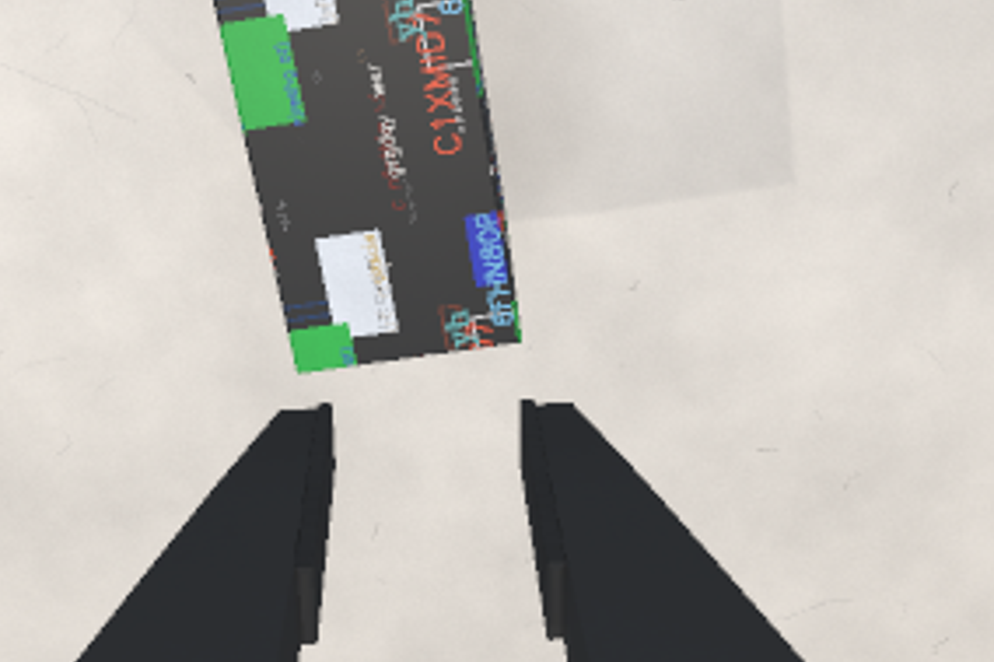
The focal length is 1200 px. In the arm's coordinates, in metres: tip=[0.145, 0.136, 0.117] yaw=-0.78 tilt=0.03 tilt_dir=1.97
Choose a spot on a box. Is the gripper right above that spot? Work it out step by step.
Box: pixel (369, 134)
Where the gripper would land: (435, 171)
Gap right in the picture ≈ -0.011 m
Gap up in the picture ≈ 0.007 m
Picture right, in the arm's axes = (cos(yaw), sin(yaw)) = (cos(-0.78), sin(-0.78)) = (0.711, -0.703)
Picture up, in the arm's axes = (-sin(yaw), cos(yaw)) = (0.703, 0.711)
Move = gap right · picture right + gap up · picture up = -0.011 · (0.711, -0.703) + 0.007 · (0.703, 0.711) = (-0.003, 0.013) m
Goal = tip + move = (0.145, 0.136) + (-0.003, 0.013) = (0.142, 0.149) m
Length of the move = √((-0.003)² + 0.013²) = 0.013 m
Lined up (within 0.02 m)? 0.013 < 0.02, so yes
